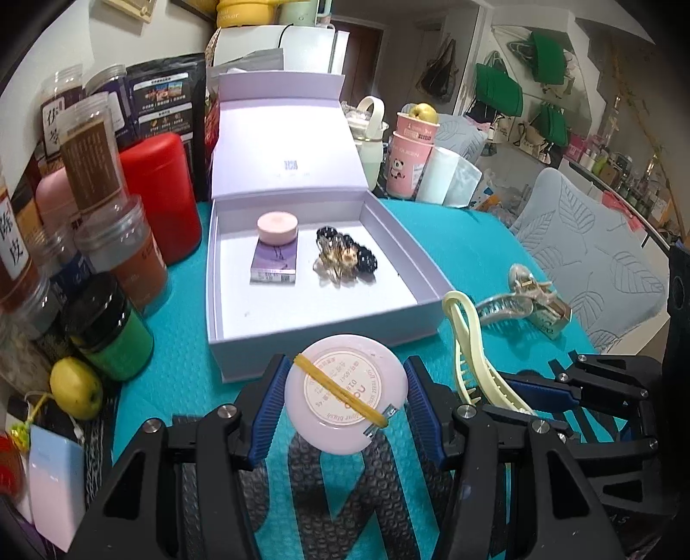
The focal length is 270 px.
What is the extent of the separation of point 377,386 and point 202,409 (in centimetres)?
15.7

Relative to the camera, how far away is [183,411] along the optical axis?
0.562ft

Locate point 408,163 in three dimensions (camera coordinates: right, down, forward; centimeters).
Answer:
(12.5, -24.8, 46.1)

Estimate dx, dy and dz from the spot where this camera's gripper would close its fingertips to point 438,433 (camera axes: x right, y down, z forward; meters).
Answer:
(0.029, 0.009, -0.061)

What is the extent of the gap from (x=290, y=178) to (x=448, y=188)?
0.343 meters

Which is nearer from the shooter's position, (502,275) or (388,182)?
(502,275)

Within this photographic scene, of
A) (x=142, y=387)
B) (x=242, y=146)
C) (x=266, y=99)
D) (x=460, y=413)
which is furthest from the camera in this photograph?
(x=266, y=99)

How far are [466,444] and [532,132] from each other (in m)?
2.687

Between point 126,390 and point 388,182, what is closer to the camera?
point 126,390

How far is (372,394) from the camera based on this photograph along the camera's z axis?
0.105 metres

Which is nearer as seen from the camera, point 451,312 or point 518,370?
point 451,312

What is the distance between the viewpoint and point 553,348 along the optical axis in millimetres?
282

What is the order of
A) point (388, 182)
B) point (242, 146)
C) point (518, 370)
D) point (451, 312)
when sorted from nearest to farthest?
point (451, 312) → point (518, 370) → point (242, 146) → point (388, 182)

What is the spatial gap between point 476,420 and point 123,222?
277 millimetres

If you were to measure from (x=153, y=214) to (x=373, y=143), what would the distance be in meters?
0.368

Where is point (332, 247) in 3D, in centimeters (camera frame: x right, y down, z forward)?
(-1.3, -5.0, 29.8)

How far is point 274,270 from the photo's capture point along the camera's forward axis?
0.907 feet

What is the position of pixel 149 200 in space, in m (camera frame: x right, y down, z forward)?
(-0.208, -0.098, 0.215)

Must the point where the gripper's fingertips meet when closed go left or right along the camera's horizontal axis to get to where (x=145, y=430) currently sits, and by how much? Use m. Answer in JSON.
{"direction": "left", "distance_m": 0.063}

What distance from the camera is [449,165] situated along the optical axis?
0.448m

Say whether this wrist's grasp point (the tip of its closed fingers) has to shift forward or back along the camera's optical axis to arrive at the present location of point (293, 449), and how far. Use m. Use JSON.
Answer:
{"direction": "forward", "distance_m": 0.040}

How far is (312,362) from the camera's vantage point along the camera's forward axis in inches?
4.47

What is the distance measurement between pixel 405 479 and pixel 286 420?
0.346ft

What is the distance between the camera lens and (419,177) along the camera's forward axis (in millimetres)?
489

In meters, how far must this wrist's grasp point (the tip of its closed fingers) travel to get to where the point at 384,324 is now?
0.096

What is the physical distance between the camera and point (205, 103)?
284 mm

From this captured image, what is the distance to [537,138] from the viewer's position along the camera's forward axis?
1604 mm
